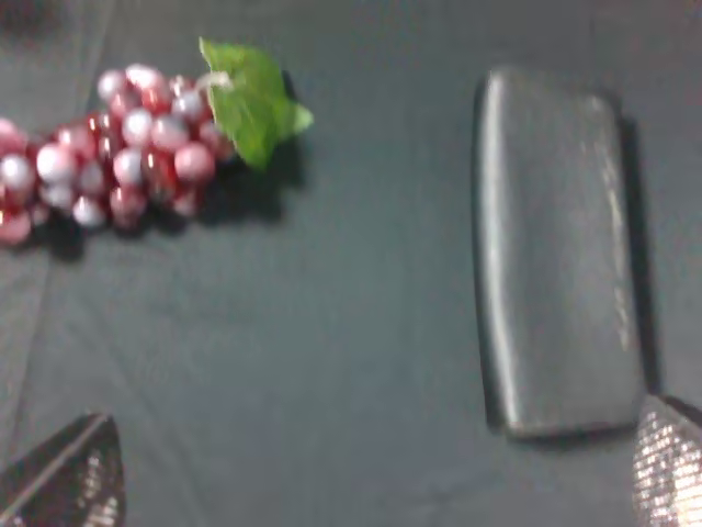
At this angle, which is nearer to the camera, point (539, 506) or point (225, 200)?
point (539, 506)

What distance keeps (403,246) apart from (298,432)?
0.110 meters

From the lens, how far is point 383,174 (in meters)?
0.366

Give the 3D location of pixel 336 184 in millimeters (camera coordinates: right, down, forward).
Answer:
(-9, -44, 367)

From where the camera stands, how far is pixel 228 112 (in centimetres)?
32.7

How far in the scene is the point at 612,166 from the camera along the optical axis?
0.326 metres

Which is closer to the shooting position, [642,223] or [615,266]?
[615,266]

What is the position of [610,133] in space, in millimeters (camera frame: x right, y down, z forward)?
(126, -65, 331)

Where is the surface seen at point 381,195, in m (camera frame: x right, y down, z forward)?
(0.015, -0.038, 0.363)

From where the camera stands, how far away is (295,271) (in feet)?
1.171

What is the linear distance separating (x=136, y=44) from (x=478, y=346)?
0.864 ft

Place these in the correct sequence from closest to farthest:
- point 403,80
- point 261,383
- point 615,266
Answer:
point 615,266 → point 261,383 → point 403,80

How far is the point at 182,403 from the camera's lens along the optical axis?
0.345 metres

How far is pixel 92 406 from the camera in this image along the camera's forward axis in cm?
34.8

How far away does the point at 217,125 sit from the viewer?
33.1 centimetres

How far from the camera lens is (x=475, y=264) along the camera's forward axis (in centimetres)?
32.2

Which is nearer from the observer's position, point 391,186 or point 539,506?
point 539,506

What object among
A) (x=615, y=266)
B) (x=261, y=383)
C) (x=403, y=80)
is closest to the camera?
(x=615, y=266)

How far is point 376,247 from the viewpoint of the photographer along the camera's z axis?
0.356 m

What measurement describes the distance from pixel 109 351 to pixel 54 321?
1.40 inches

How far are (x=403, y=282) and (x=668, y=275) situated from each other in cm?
13.3

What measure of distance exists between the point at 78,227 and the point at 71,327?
0.056 meters

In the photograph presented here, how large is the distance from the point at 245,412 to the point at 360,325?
7.3 centimetres
